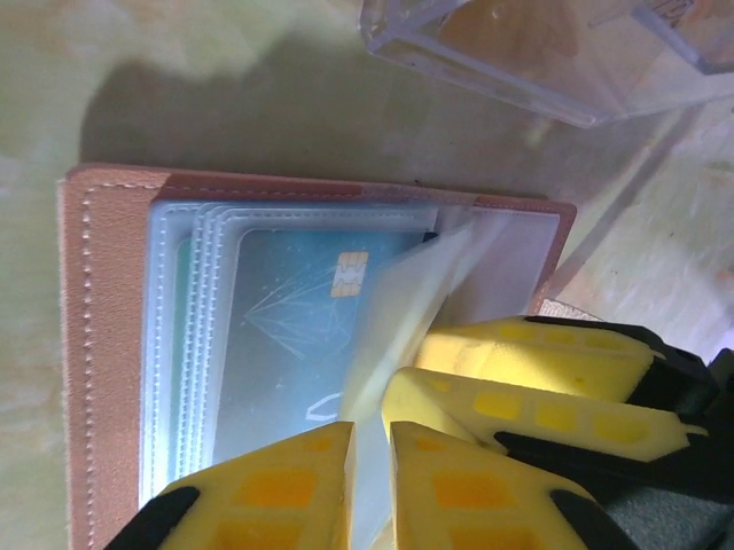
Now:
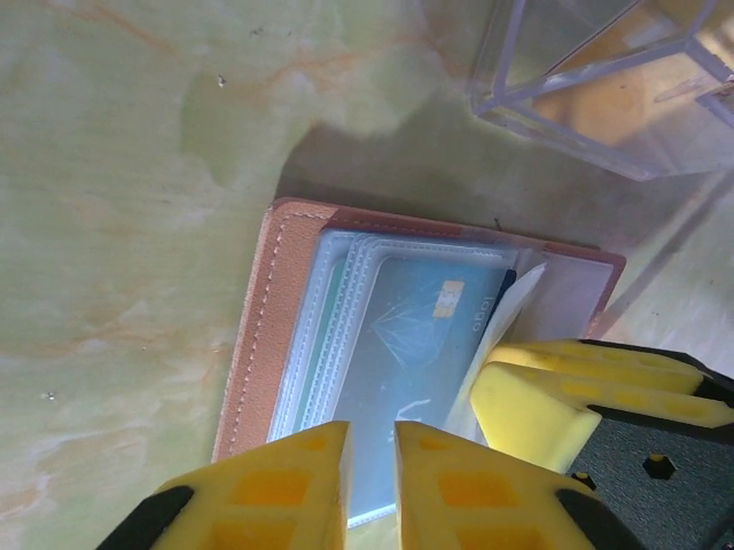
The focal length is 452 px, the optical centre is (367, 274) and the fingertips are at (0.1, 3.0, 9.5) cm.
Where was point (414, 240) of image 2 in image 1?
[286, 206]
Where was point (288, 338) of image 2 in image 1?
[137, 343]
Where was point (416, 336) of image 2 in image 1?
[314, 322]
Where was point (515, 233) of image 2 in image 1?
[438, 187]
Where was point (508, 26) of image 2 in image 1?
out of view
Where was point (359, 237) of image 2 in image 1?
[204, 209]
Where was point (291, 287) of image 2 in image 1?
[125, 279]
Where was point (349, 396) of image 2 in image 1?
[233, 401]
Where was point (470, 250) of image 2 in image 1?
[370, 213]
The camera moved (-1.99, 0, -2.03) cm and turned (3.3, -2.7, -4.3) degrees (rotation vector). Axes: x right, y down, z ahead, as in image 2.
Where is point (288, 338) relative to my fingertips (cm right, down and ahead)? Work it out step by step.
Match in image 1: (137, 343)
Lens distortion: small
Corrected for the turn = (137, 343) rotated by (-3.3, 2.7, 4.3) degrees = (156, 351)
Shift in x = 156 - 288 = -132 px
Pixels from centre = 156 - 367 = -211 px
Depth = (focal length · move right - pixels from centre · move ahead) / shift = (452 · (-1.99) - (-211) · (-2.03)) / (-132) = (-899.48 - 428.33) / (-132) = -1327.81 / (-132) = 10.1 cm
Right of the camera = (x - centre x) · depth / focal length = (288 - 367) · 10.1 / 452 = -1.8 cm
Down from the camera = (y - centre y) · depth / focal length = (338 - 274) · 10.1 / 452 = 1.4 cm
From the fingertips = (right, down, depth) - fingertips = (-1.8, 1.4, 10.1) - (0.1, 3.0, 9.5) = (-1.9, -1.6, 0.6) cm
Between the fingers? maybe
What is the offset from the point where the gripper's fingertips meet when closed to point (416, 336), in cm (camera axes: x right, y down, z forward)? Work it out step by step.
Match in image 1: (314, 322)
Lens distortion: small
Corrected for the turn = (314, 322) rotated by (-3.3, 2.7, 4.3) degrees = (331, 345)
Shift in x = 331 - 416 = -85 px
Pixels from centre = 331 - 367 = -36 px
Depth = (focal length · move right - pixels from centre · move ahead) / shift = (452 · (-1.99) - (-36) · (-2.03)) / (-85) = (-899.48 - 73.08) / (-85) = -972.56 / (-85) = 11.4 cm
Right of the camera = (x - centre x) · depth / focal length = (416 - 367) · 11.4 / 452 = 1.2 cm
Down from the camera = (y - centre y) · depth / focal length = (336 - 274) · 11.4 / 452 = 1.6 cm
From the fingertips = (right, down, depth) - fingertips = (1.2, 1.6, 11.4) - (0.1, 3.0, 9.5) = (1.1, -1.4, 1.9) cm
Between the fingers? no
